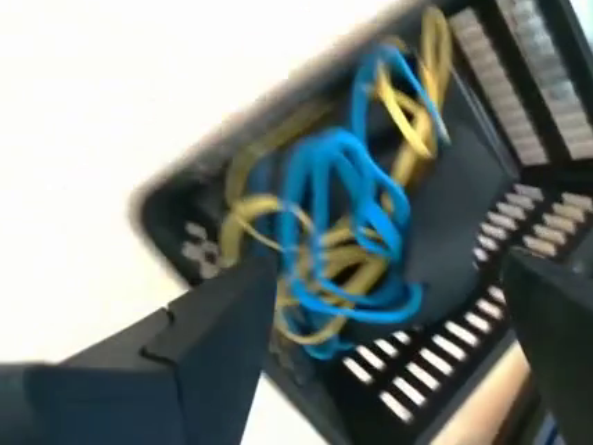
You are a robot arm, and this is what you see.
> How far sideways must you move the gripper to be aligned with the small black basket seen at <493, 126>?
Right by 5.5 centimeters.
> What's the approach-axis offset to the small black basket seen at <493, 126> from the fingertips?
About 11.1 centimeters.
